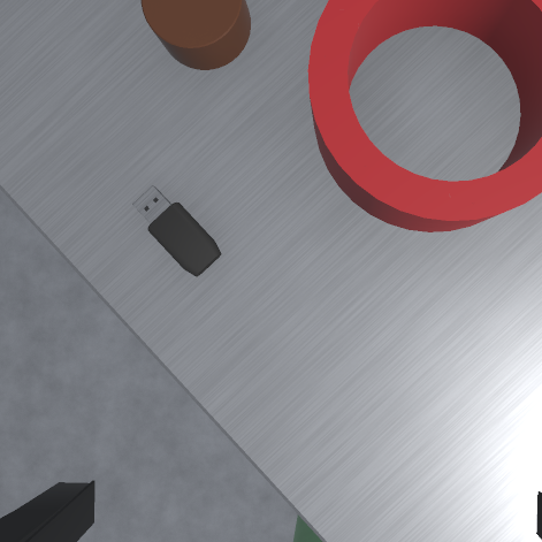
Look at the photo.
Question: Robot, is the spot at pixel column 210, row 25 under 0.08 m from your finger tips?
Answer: nope

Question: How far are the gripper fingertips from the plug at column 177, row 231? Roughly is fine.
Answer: 0.15 m

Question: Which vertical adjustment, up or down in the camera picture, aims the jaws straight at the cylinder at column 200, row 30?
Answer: up

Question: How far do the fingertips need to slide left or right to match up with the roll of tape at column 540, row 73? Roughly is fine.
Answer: 0.09 m right

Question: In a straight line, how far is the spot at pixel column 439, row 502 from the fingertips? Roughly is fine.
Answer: 0.14 m

